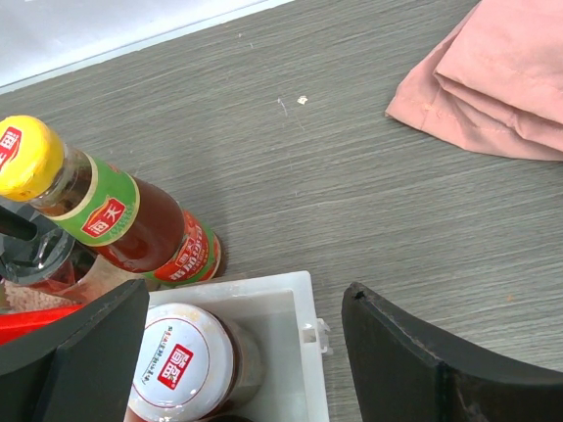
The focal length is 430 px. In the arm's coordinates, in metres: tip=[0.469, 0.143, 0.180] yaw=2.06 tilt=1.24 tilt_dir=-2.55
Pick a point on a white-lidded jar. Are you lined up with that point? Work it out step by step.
White-lidded jar: pixel (185, 362)
Where the gripper would land if lowered straight down: (309, 342)
Gap right in the picture ≈ -0.048 m
Gap up in the picture ≈ -0.018 m
Picture right, in the arm's axes = (cos(yaw), sin(yaw)) = (cos(2.06), sin(2.06)) = (-0.470, 0.883)
Picture up, in the arm's axes = (-sin(yaw), cos(yaw)) = (-0.883, -0.470)
Move = gap right * picture right + gap up * picture up = -0.048 * (-0.470, 0.883) + (-0.018) * (-0.883, -0.470) = (0.038, -0.034) m
Target = tip + move = (0.469, 0.143) + (0.038, -0.034) = (0.507, 0.109) m
Length of the move = sqrt(0.038^2 + (-0.034)^2) = 0.051 m
Lined up (within 0.02 m)? 0.051 >= 0.02, so no
